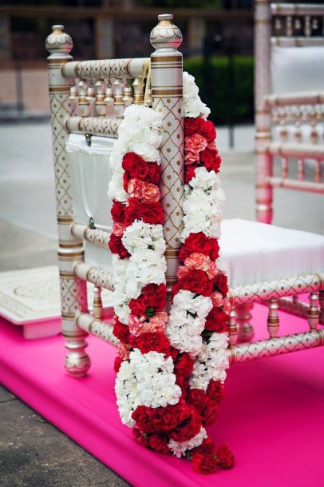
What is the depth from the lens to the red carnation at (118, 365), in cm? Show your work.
Opposite edges: (122, 358), (115, 373)
Actual size parallel to the image plane ~ 4.8 cm
Size in the image = sqrt((122 - 115)**2 + (373 - 358)**2) = 17 px
Focal length ~ 810 px
Depth = focal length * actual size / size in the image = 810 * 4.8 / 17 = 228.7 cm
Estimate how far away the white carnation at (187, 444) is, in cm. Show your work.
Opposite edges: (169, 448), (206, 433)
Actual size parallel to the image plane ~ 11.1 cm
Size in the image = sqrt((206 - 169)**2 + (448 - 433)**2) = 40 px
Depth = focal length * actual size / size in the image = 810 * 11.1 / 40 = 224.8 cm
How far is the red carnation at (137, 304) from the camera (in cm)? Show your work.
Opposite edges: (140, 294), (140, 317)
Actual size parallel to the image plane ~ 6.0 cm
Size in the image = 317 - 294 = 23 px
Depth = focal length * actual size / size in the image = 810 * 6.0 / 23 = 211.3 cm
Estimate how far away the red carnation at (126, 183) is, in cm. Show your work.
Opposite edges: (126, 170), (126, 193)
Actual size parallel to the image plane ~ 6.0 cm
Size in the image = 193 - 170 = 23 px
Depth = focal length * actual size / size in the image = 810 * 6.0 / 23 = 211.3 cm
